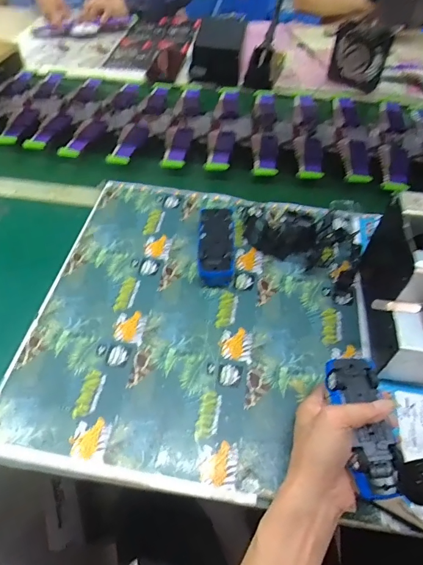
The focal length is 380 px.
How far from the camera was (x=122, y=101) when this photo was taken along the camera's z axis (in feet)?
2.735

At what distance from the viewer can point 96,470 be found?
399 mm

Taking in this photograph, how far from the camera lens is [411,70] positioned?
989 mm

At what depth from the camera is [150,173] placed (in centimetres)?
77.1

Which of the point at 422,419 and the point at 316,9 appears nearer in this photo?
the point at 422,419

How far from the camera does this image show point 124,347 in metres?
0.487

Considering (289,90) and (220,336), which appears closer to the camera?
(220,336)

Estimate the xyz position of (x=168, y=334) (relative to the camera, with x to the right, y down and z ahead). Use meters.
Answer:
(-0.057, 0.068, 0.503)

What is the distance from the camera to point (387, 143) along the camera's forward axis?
771 mm

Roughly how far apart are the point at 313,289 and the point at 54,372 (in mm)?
365

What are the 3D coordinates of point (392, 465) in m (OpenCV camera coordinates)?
(0.170, 0.171, 0.360)

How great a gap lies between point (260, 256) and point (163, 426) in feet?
0.956

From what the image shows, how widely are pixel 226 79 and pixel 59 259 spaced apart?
0.642 m

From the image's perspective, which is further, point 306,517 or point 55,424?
point 55,424

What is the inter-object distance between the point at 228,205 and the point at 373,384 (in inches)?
14.80

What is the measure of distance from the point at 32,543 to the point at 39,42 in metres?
1.240

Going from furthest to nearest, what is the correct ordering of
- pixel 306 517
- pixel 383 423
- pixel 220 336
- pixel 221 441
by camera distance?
1. pixel 220 336
2. pixel 221 441
3. pixel 383 423
4. pixel 306 517

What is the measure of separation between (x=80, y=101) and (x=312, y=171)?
0.521m

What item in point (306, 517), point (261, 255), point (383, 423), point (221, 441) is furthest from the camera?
point (261, 255)

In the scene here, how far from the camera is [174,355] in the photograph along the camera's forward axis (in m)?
0.483

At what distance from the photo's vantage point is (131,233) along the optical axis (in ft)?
2.000

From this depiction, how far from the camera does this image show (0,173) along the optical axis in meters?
0.730

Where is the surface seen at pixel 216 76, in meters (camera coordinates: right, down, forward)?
(0.012, -0.506, 0.945)
